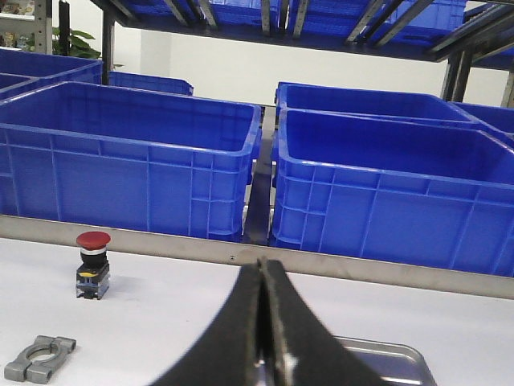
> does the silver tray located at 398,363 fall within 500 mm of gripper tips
Yes
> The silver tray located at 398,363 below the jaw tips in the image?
Yes
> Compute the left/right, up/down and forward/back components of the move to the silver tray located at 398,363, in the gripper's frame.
Right by 150 mm, then down by 260 mm, then forward by 237 mm
